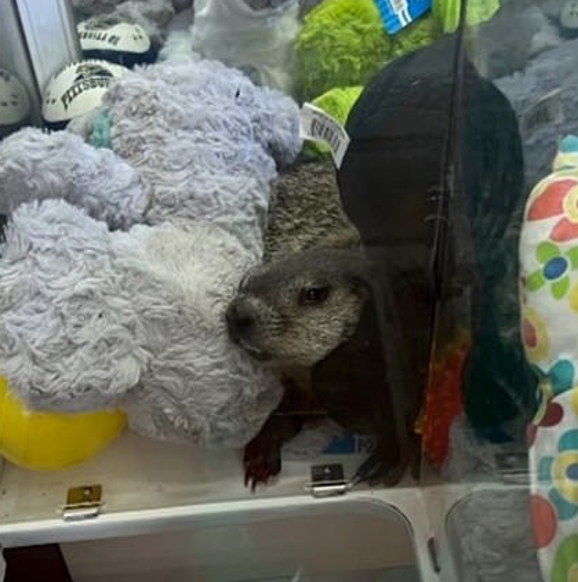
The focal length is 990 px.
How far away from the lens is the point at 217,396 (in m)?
0.88

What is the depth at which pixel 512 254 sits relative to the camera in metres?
0.66

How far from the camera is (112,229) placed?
952mm

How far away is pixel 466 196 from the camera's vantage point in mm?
782

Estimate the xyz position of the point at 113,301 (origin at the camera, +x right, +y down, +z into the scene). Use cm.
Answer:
(-15, 1, 86)

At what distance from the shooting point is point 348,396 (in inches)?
35.0

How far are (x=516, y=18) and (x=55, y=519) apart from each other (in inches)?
24.2

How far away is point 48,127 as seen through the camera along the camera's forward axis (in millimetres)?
1078

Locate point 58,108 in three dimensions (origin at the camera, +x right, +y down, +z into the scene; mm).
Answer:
(-246, -195, 1071)

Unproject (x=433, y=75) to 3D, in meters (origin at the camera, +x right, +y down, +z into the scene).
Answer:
(0.12, -0.18, 0.84)

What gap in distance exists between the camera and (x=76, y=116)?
3.47ft

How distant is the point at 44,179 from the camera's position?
91cm

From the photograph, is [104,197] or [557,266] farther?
[104,197]

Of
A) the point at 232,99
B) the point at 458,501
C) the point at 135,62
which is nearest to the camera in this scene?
the point at 458,501

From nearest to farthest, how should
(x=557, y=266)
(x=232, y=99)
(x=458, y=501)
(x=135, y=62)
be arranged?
(x=557, y=266) → (x=458, y=501) → (x=232, y=99) → (x=135, y=62)

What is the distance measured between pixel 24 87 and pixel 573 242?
72 cm

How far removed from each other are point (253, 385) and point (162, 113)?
29 centimetres

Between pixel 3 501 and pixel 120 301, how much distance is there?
0.26 meters

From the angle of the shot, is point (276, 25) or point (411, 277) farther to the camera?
point (276, 25)

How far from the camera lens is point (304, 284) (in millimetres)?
825

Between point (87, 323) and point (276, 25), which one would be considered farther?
point (276, 25)

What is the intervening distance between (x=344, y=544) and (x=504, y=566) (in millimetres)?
318

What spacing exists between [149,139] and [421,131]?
28 centimetres
